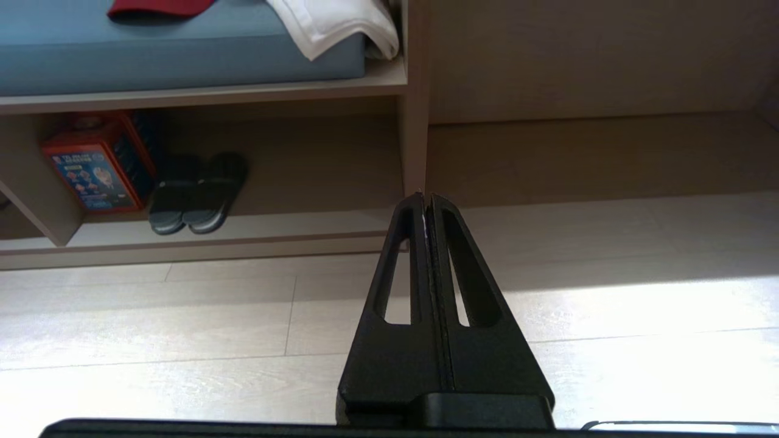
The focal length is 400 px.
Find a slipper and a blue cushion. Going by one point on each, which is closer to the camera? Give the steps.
Slipper: pixel (223, 178), depth ≈ 99.2 cm
Blue cushion: pixel (71, 52), depth ≈ 61.6 cm
Compare the depths: 61.6 < 99.2
Answer: blue cushion
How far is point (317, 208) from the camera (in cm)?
96.1
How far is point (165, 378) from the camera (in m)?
0.756
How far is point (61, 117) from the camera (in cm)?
89.1
